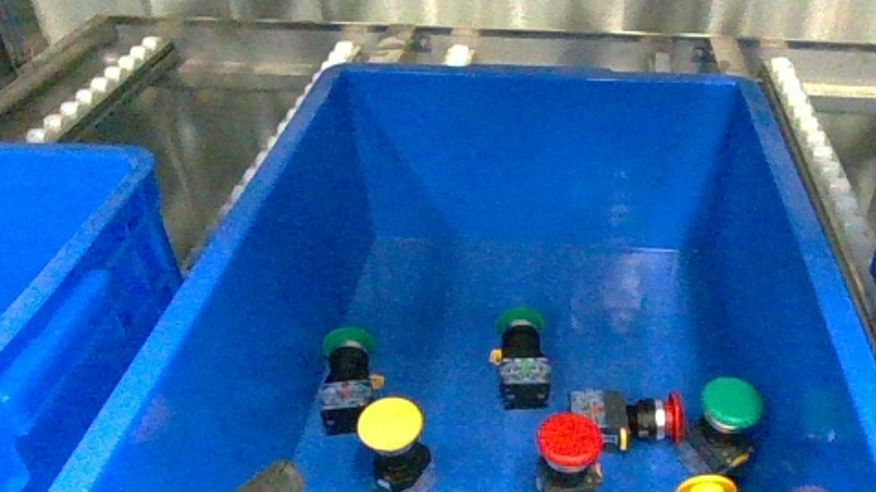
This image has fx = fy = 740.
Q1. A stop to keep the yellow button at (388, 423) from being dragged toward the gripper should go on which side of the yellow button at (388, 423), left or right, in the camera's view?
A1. right

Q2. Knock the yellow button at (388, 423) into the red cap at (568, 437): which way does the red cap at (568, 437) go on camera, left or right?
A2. right

